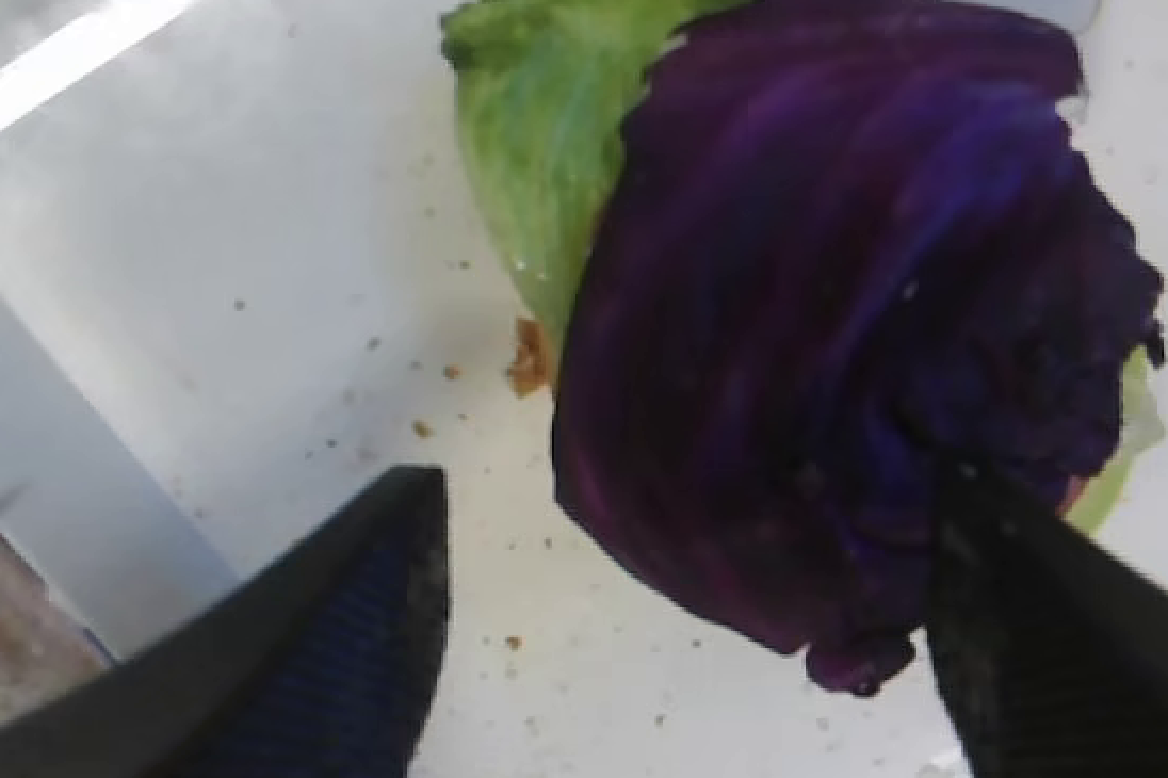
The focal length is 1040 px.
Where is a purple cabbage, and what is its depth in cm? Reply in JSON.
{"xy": [851, 314], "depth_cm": 12.9}
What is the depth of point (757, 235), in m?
0.13
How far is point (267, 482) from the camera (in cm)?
18.1
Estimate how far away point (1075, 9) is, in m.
0.17
